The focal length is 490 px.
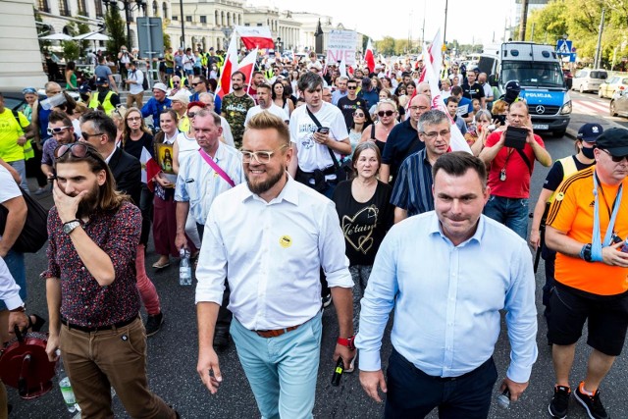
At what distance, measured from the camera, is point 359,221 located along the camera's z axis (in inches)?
164

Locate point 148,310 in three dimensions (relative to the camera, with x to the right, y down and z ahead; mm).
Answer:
(-1529, 934, 4512)

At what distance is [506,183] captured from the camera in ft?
15.6

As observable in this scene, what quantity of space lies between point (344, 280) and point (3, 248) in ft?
7.66

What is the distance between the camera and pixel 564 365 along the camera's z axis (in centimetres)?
342

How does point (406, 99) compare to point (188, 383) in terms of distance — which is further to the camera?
point (406, 99)

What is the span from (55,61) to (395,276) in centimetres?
2869

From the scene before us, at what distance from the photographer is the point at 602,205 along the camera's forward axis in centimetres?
299

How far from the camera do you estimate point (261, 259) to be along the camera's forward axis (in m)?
2.40

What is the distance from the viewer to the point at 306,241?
244cm

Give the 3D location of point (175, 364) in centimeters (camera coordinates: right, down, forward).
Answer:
(-116, 129, 407)

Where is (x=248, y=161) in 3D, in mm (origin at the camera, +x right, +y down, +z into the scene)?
(-315, -232, 2359)

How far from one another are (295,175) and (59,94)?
3.91 m

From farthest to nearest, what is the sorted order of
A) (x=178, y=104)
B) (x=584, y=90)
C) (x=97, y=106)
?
(x=584, y=90)
(x=97, y=106)
(x=178, y=104)

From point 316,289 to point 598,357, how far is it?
2.14m

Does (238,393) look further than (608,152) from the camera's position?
Yes

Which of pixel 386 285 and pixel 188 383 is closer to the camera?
pixel 386 285

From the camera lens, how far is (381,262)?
7.61 ft

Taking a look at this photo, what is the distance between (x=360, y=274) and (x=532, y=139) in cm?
206

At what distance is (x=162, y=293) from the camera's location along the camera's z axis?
5.35 m

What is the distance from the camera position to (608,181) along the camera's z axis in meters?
2.96

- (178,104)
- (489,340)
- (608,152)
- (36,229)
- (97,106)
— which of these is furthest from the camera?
(97,106)

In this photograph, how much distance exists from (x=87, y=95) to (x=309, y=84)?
768cm
